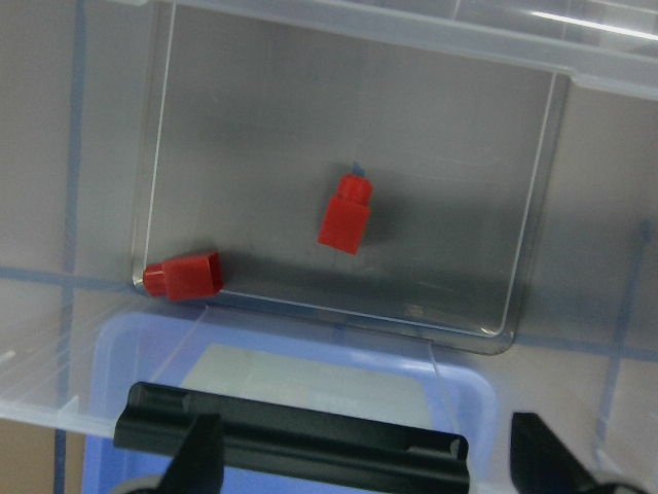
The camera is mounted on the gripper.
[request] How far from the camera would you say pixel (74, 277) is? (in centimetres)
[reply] Pixel (74, 277) sits about 40.2 cm away.
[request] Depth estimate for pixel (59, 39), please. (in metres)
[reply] About 0.379 m.
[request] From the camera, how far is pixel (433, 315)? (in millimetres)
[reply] 398 mm or so.
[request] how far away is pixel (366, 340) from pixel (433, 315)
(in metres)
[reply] ~0.061 m
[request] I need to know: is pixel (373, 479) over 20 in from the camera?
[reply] nope
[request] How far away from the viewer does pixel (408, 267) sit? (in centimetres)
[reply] Looks like 39.4 cm.
